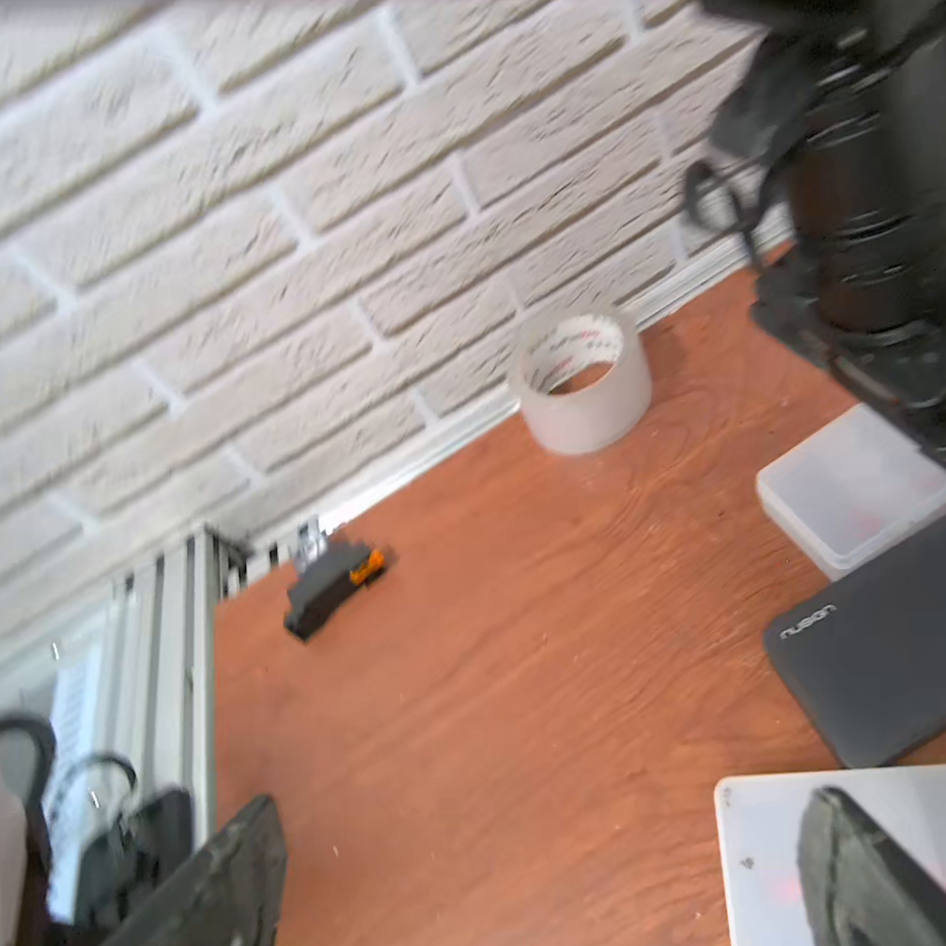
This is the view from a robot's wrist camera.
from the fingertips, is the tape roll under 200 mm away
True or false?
false

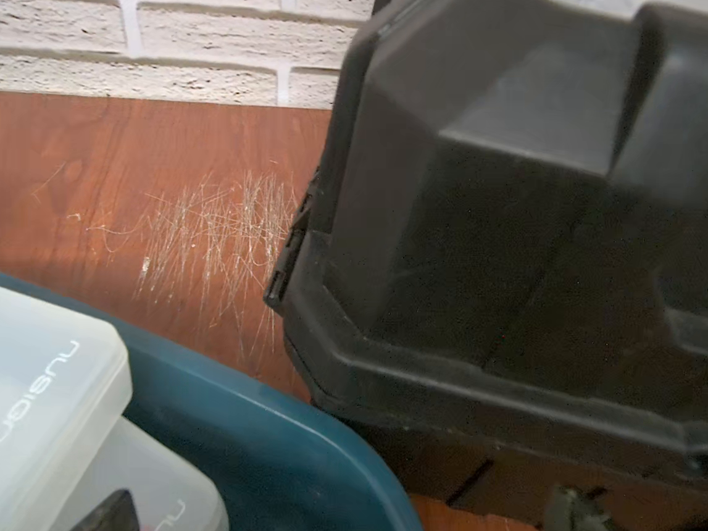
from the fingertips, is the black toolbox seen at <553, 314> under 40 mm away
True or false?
false

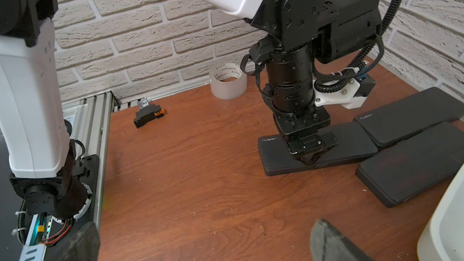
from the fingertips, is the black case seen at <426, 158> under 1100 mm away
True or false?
true

